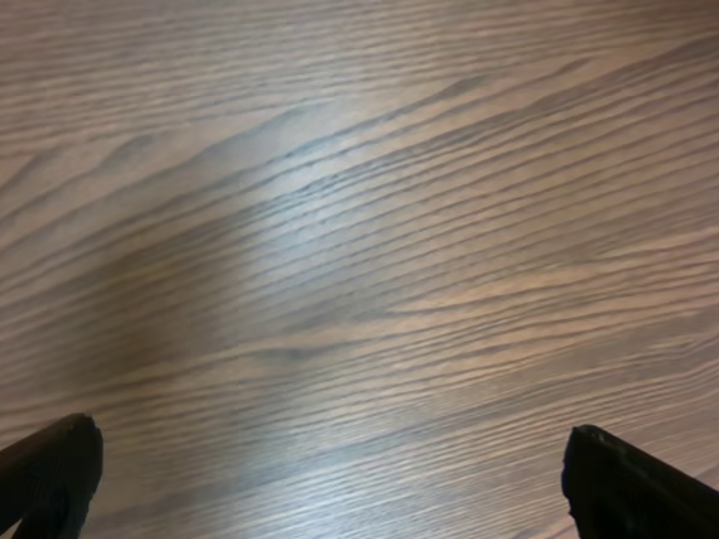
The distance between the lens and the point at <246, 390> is 26.6cm.
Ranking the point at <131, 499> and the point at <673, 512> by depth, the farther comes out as the point at <131, 499>.
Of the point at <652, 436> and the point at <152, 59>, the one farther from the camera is the point at <652, 436>.
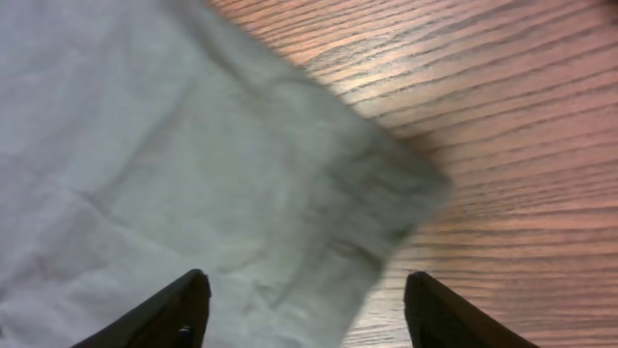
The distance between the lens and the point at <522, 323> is 19.7cm.
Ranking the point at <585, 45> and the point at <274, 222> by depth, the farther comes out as the point at <274, 222>.
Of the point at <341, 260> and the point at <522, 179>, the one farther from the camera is the point at <341, 260>.
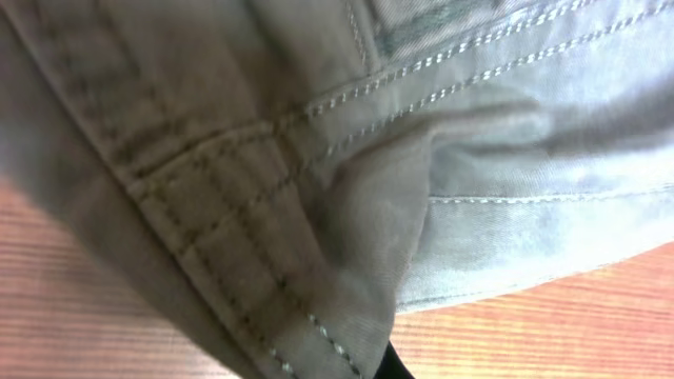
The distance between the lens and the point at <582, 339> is 12.2cm.
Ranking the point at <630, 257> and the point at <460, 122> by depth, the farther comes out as the point at <630, 257>.
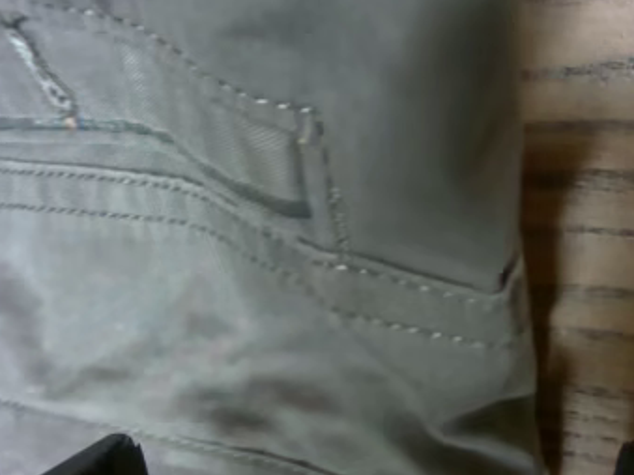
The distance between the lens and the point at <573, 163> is 9.7cm.
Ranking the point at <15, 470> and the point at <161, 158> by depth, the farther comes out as the point at <15, 470>.
